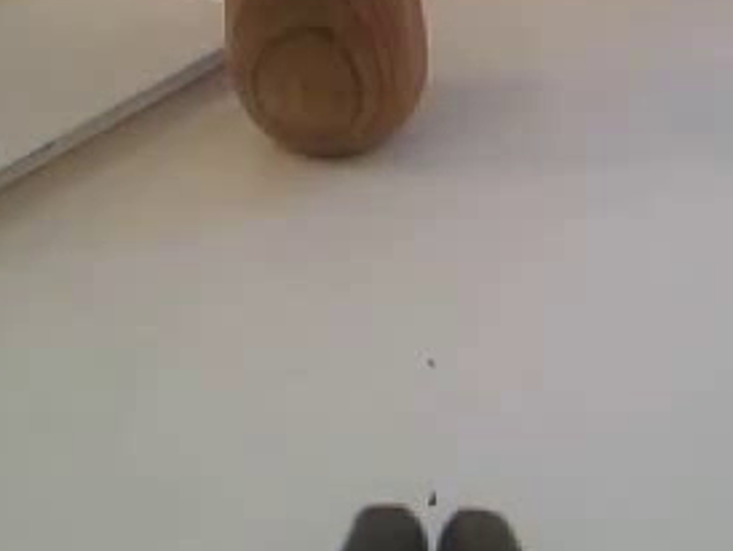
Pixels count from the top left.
The surface at 325,76 appears at a camera distance of 0.45 metres.
In this photo, of the surface at 646,437 and the surface at 648,119, the one closer to the camera is the surface at 646,437.
Between the surface at 696,81 and the surface at 191,375, the one that comes first in depth is the surface at 191,375.
A straight line from the surface at 648,119 to the surface at 696,81 would be 0.04 metres long.
